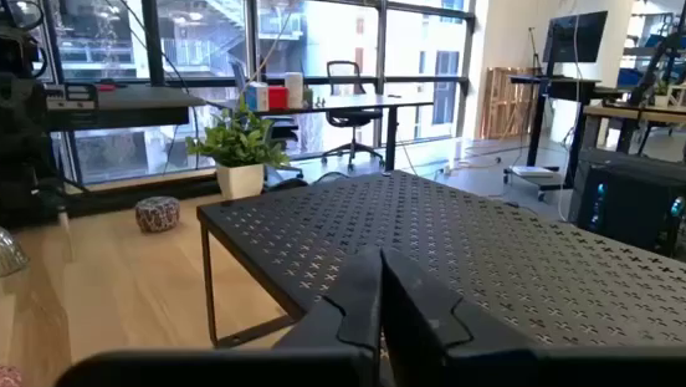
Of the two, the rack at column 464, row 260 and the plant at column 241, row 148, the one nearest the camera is the rack.
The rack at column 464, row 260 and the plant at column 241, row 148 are 21.0 in apart.
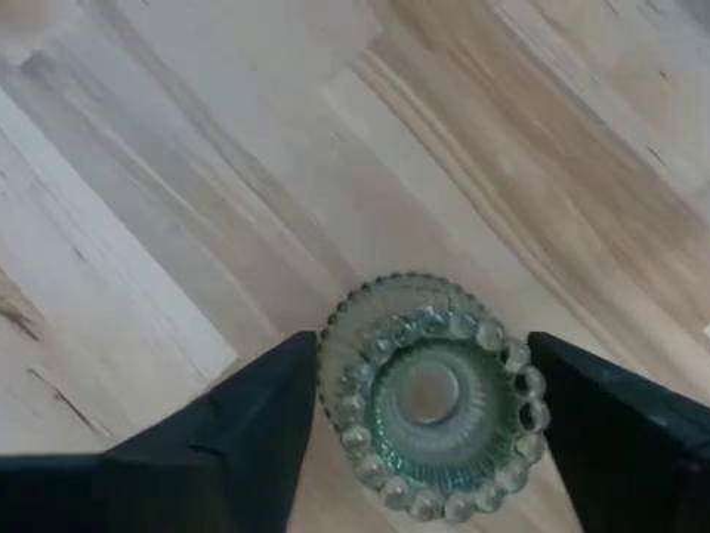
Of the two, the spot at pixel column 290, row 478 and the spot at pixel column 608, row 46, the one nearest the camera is the spot at pixel column 290, row 478.
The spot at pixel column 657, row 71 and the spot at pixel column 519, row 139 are 2.5 in apart.
